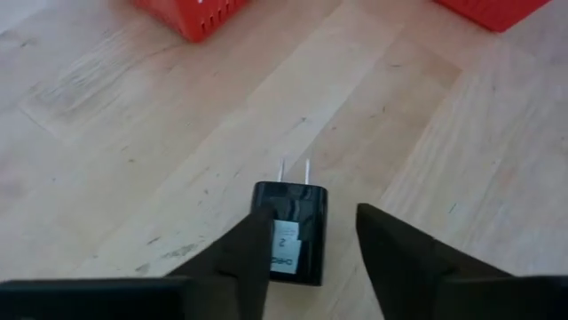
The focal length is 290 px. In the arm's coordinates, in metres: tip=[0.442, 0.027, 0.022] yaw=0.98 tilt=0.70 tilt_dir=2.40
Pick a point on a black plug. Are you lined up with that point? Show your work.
Black plug: pixel (288, 233)
Spot straight below the gripper: (312, 213)
Offset right in the picture ≈ -0.010 m
Offset up in the picture ≈ -0.008 m
Picture right, in the arm's axes = (cos(yaw), sin(yaw)) = (cos(0.98), sin(0.98)) = (0.557, 0.830)
Picture up, in the arm's axes = (-sin(yaw), cos(yaw)) = (-0.830, 0.557)
Move = offset right × picture right + offset up × picture up = -0.010 × (0.557, 0.830) + (-0.008) × (-0.830, 0.557) = (0.001, -0.013) m
Target = tip + move = (0.442, 0.027) + (0.001, -0.013) = (0.443, 0.014) m
Distance to move = √(0.001² + (-0.013)²) = 0.013 m
Lined up (within 0.02 m)? 0.013 < 0.02, so yes
